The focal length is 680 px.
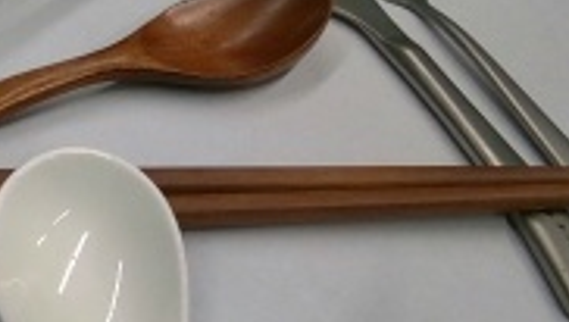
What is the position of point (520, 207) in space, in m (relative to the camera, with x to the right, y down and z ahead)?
(0.063, 0.013, 0.193)

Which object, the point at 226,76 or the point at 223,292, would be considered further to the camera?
the point at 226,76

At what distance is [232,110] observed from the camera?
0.680 ft

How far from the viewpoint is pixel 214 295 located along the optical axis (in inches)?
6.30

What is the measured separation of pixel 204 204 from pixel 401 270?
0.053 m

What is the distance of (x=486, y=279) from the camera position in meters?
0.182

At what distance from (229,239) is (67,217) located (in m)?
0.044

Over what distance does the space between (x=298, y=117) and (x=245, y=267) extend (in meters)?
0.061

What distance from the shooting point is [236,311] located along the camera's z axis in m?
0.158

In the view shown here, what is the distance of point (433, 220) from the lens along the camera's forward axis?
0.633 feet

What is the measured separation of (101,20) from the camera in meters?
0.225

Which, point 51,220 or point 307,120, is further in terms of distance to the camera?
point 307,120

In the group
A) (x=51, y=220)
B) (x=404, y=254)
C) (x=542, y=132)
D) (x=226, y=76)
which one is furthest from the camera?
(x=542, y=132)

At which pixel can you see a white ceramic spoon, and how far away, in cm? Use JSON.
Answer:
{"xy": [82, 264], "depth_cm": 14.2}

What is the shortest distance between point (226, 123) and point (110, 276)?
0.240 feet

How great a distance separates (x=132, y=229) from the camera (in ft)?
0.493

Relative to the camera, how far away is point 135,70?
0.197 metres

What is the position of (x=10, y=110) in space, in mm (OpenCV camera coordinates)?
(-75, -14, 180)
